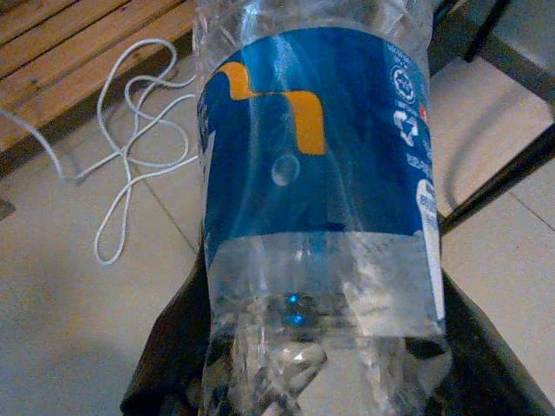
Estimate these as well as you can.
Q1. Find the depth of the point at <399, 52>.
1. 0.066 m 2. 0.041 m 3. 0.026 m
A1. 1

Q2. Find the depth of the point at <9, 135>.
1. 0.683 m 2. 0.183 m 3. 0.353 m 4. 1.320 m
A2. 1

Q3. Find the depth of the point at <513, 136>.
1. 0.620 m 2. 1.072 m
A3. 1

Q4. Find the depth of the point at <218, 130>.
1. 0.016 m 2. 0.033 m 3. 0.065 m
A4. 3

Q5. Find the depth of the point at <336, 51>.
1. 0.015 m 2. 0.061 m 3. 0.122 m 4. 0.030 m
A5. 2

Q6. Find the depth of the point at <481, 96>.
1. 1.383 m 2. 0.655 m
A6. 2

